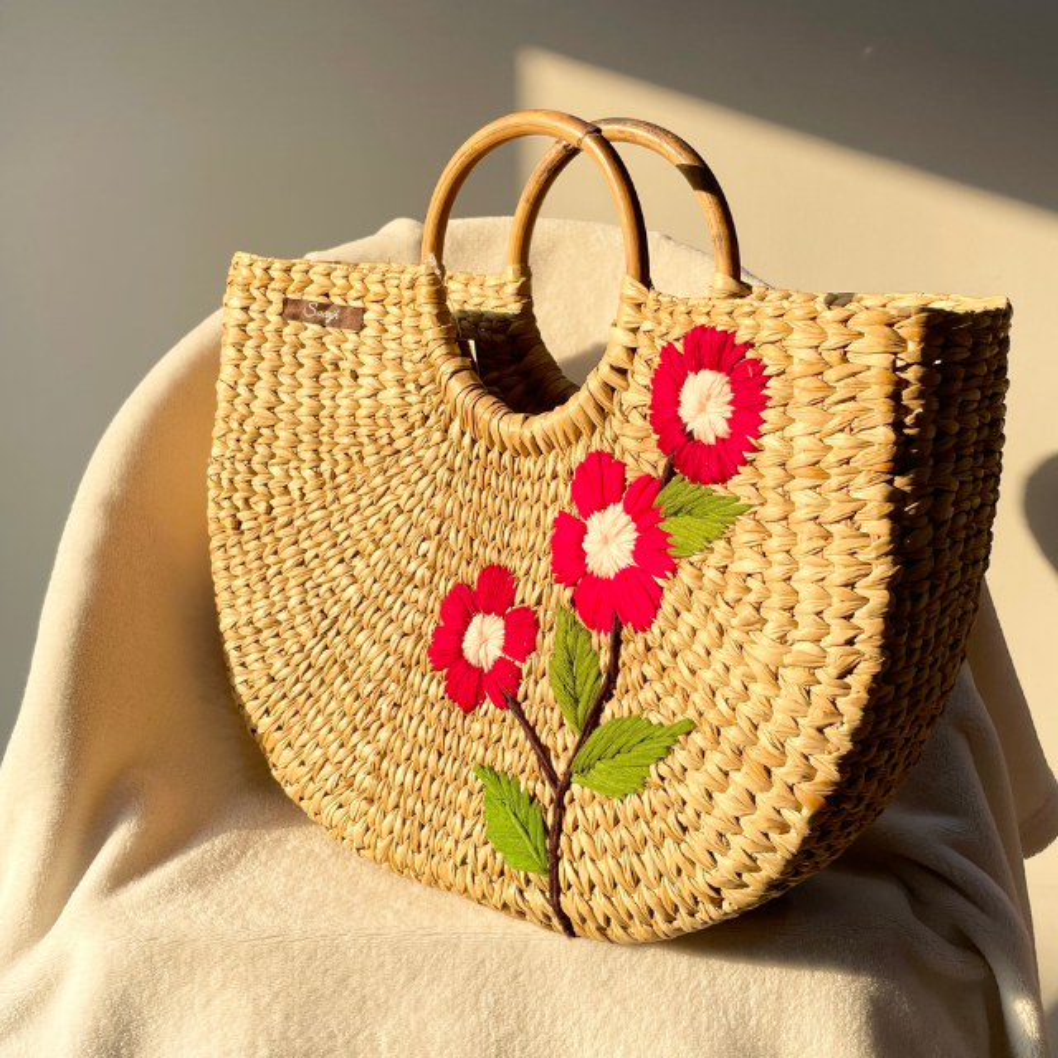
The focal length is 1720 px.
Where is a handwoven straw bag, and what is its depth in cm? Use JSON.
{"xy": [594, 561], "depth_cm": 97.2}
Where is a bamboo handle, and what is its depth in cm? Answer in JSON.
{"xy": [665, 151], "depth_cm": 103.6}
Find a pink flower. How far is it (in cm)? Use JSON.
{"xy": [612, 546], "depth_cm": 95.9}
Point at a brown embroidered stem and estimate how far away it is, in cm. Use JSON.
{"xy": [567, 777], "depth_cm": 97.7}
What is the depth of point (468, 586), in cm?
106.6
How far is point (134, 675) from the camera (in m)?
1.204
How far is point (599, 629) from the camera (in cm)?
97.0
